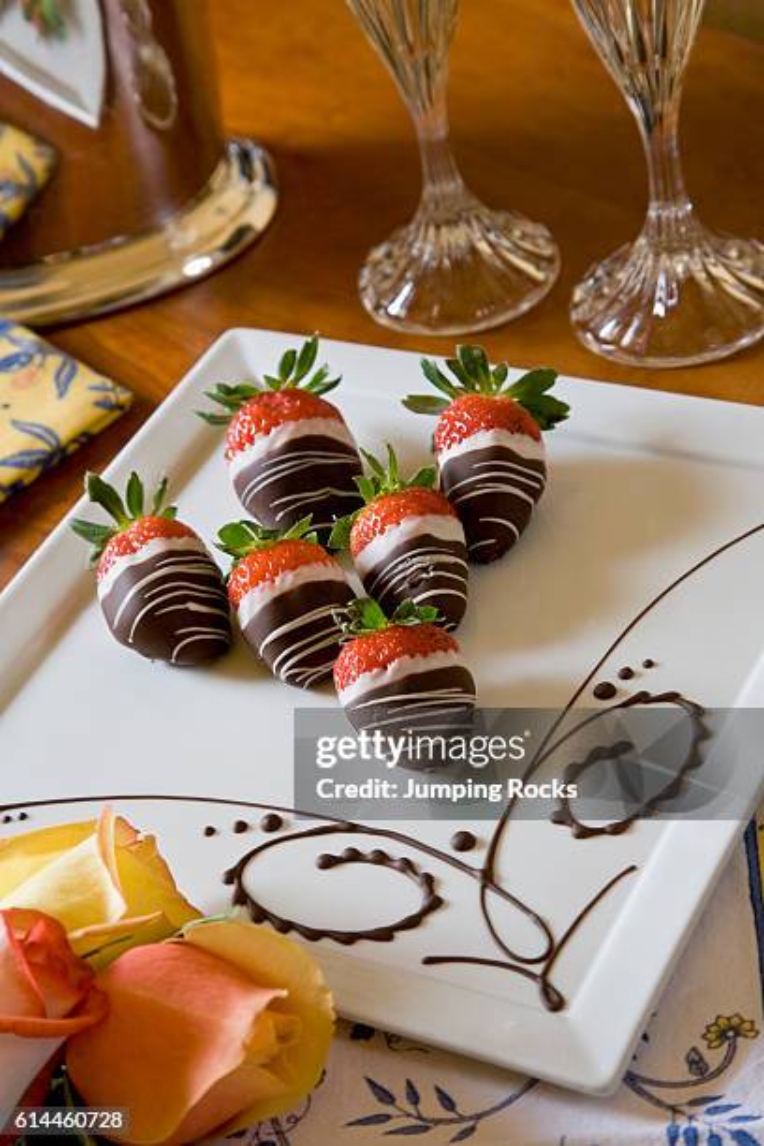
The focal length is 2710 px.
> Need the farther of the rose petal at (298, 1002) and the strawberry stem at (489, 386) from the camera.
Farther: the strawberry stem
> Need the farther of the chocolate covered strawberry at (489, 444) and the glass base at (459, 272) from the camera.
Farther: the glass base
